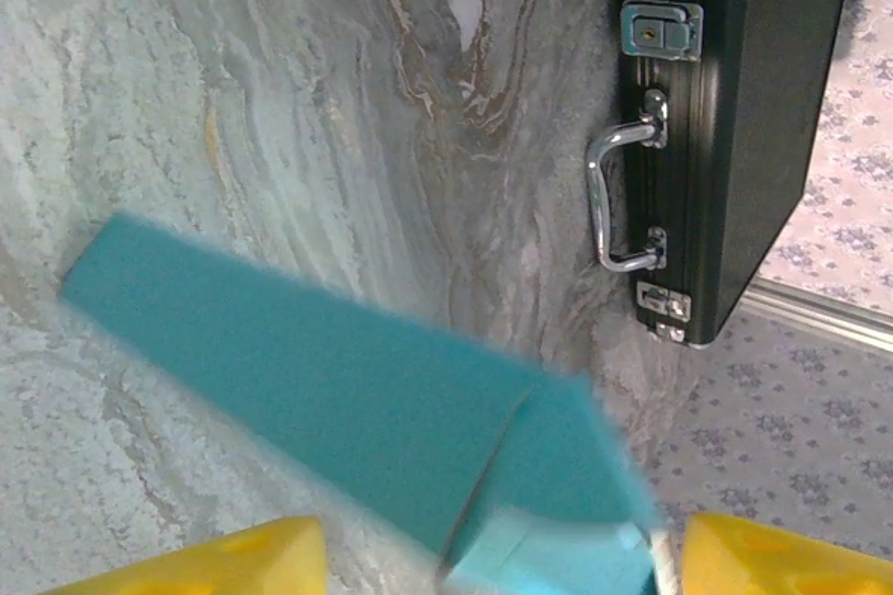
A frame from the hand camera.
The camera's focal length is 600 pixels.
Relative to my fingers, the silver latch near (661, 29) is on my right.
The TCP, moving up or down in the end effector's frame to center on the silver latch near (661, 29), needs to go 7.6cm up.
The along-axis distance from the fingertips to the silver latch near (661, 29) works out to 24.4cm.
